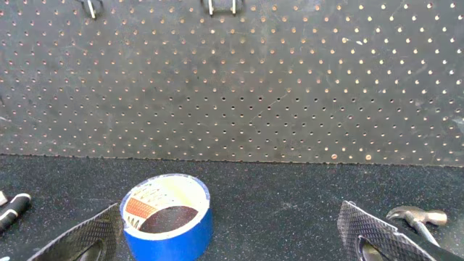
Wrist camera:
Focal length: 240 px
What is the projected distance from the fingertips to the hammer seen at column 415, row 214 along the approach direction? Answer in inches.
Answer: 4.8 in in the pointing direction.
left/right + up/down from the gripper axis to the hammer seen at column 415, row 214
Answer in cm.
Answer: The sideways and vertical offset from the gripper's axis to the hammer seen at column 415, row 214 is 20.6 cm to the right and 13.4 cm down.
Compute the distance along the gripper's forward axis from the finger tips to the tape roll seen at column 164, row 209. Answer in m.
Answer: 0.141 m forward.
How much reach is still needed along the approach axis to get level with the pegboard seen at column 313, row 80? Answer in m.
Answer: 0.245 m ahead.
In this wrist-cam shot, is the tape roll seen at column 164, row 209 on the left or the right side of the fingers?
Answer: My answer: left.
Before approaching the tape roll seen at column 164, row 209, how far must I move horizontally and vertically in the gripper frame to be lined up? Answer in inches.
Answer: It's 3.4 in to the left and 6.0 in down in the gripper's frame.
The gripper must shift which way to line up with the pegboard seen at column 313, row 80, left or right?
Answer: The answer is right.
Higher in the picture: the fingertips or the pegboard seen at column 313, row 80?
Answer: In the picture, the pegboard seen at column 313, row 80 appears higher than the fingertips.
